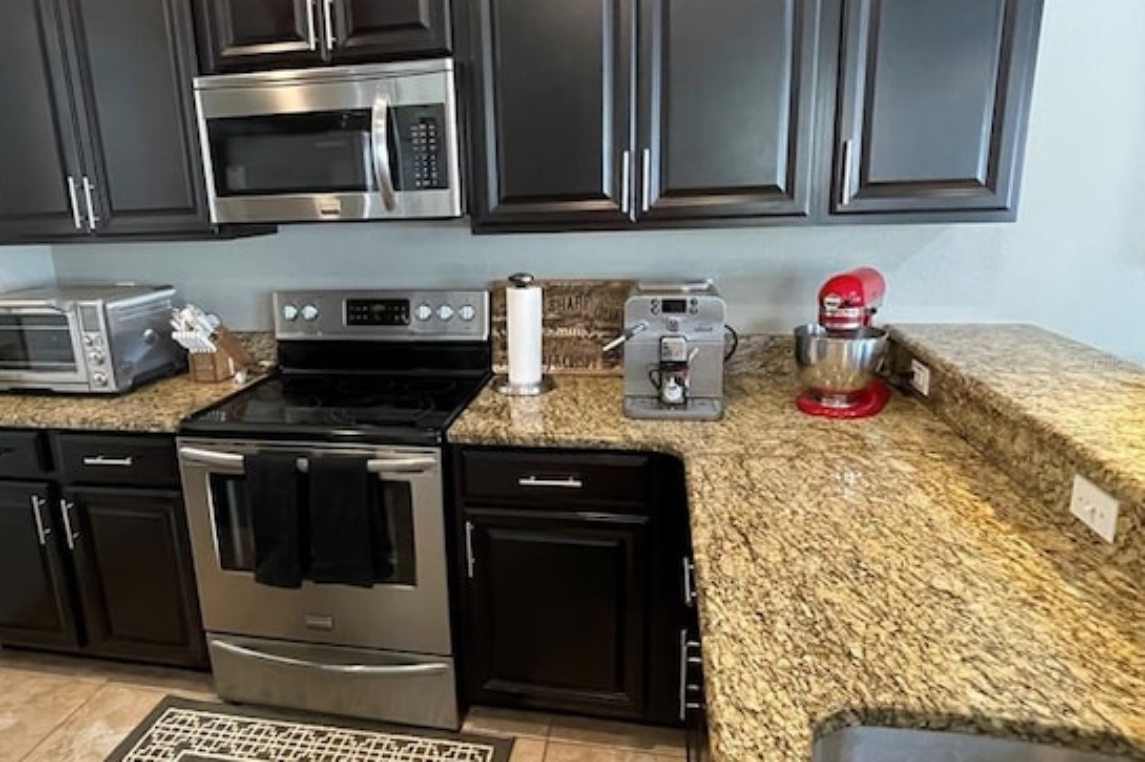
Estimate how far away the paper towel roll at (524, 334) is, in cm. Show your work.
Endpoints: (523, 273), (525, 395)
Real size ≈ 35.4 cm
Apparent size = √((525 − 523)² + (395 − 273)²) = 122 px
Focal length ≈ 750 px
Distance from the camera = focal length × real size / apparent size = 750 × 35.4 / 122 = 217.6 cm
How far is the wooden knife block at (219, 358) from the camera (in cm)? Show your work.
Endpoints: (187, 358), (250, 358)
Real size ≈ 21.6 cm
Apparent size = 250 − 187 = 63 px
Distance from the camera = focal length × real size / apparent size = 750 × 21.6 / 63 = 257.1 cm
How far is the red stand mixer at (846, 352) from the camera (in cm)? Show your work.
Endpoints: (842, 272), (842, 420)
Real size ≈ 38.8 cm
Apparent size = 420 − 272 = 148 px
Distance from the camera = focal length × real size / apparent size = 750 × 38.8 / 148 = 196.6 cm
